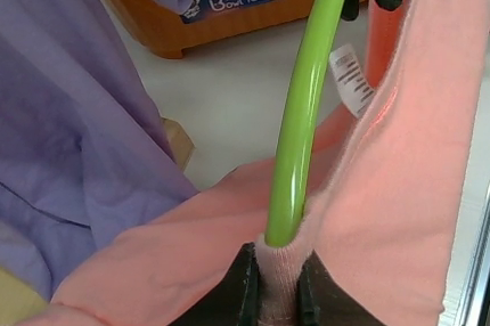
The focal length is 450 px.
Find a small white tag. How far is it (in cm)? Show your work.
Location: (350, 80)
Opposite edges: (337, 88), (364, 75)
Span in pixels = √((364 − 337)² + (88 − 75)²) = 30 px
True span ≈ 1.3 cm
Depth = focal length × true span / span in pixels = 450 × 1.3 / 30 = 19.5 cm
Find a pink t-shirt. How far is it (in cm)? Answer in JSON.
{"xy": [401, 184], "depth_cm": 16.9}
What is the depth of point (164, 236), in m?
0.374
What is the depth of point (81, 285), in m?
0.377
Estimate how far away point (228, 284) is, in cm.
10.6
